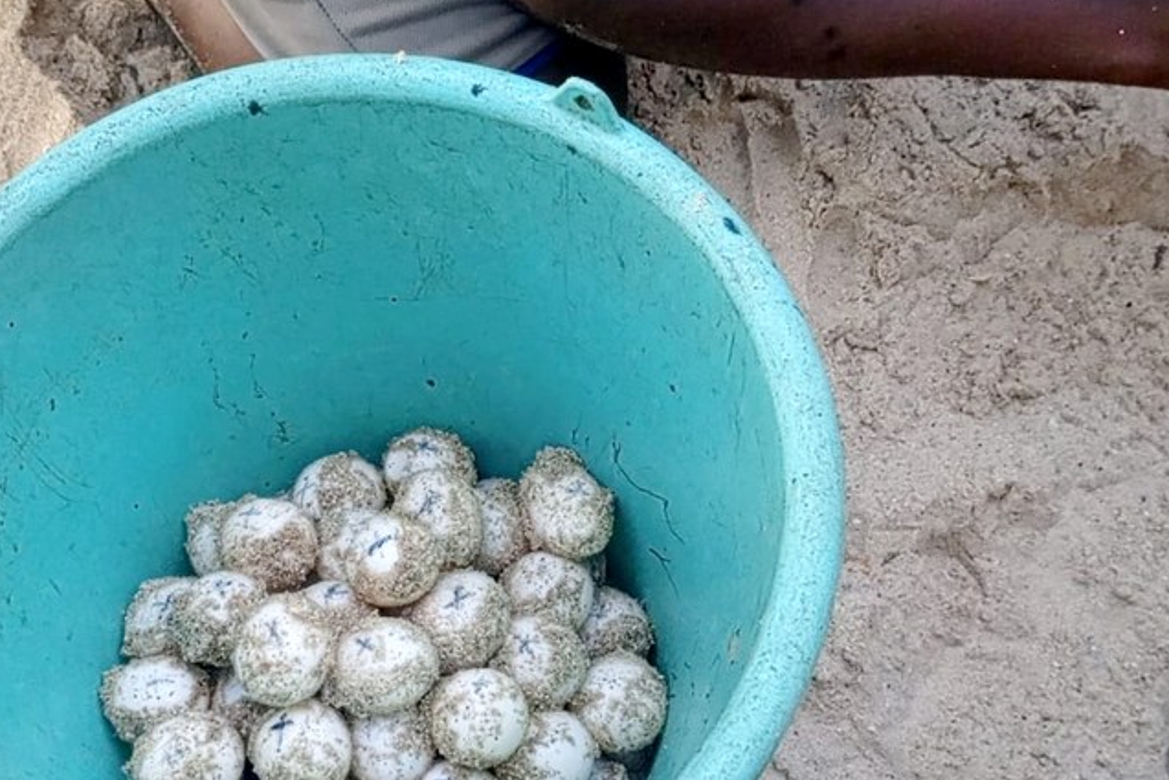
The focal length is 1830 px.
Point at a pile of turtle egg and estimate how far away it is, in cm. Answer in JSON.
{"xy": [393, 689], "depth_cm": 71.3}
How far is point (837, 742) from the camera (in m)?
0.831
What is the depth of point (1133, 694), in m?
0.830
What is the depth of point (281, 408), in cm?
81.9
